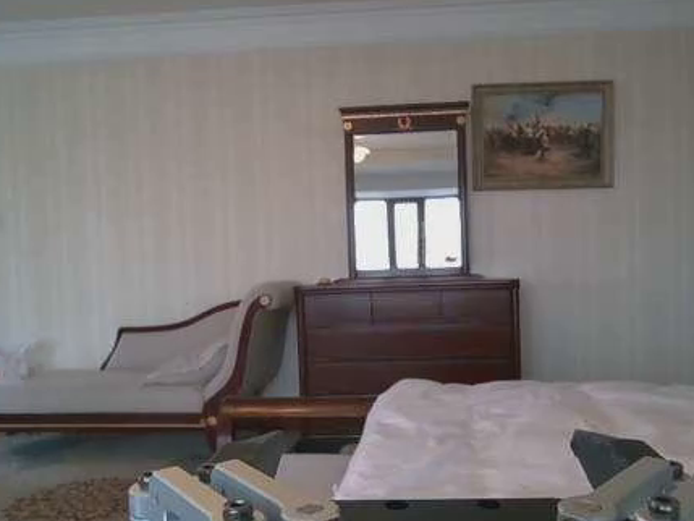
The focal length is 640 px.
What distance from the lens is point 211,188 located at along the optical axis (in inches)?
156.23

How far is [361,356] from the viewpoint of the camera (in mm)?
3325

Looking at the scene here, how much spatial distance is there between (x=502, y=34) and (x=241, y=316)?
2.22 m

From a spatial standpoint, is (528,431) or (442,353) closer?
(528,431)

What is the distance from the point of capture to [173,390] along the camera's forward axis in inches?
126.30

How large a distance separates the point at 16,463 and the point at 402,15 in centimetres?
325.8

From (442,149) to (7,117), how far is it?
269.4 centimetres

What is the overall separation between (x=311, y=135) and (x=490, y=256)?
4.237ft

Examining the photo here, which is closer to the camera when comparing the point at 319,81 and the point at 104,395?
the point at 104,395

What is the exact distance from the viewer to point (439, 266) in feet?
12.27

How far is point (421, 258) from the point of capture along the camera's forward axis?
12.329 feet

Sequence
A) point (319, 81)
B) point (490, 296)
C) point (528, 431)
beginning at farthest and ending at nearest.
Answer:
point (319, 81)
point (490, 296)
point (528, 431)

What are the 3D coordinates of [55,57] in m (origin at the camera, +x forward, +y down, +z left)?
(4.106, -1.238, 1.775)

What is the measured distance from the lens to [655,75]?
3625 mm

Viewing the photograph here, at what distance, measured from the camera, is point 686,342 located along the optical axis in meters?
3.58

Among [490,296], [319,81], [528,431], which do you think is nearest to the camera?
[528,431]

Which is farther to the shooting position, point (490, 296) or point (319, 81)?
point (319, 81)

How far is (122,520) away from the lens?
2.50m

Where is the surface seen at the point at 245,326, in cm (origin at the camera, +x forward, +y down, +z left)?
(314.0, 32.1, 49.2)

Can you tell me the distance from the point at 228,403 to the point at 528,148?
2.53m

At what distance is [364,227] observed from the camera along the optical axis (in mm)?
3800

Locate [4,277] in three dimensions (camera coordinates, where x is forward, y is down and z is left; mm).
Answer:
(4142, 111, 2139)

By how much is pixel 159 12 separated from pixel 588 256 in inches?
114.22
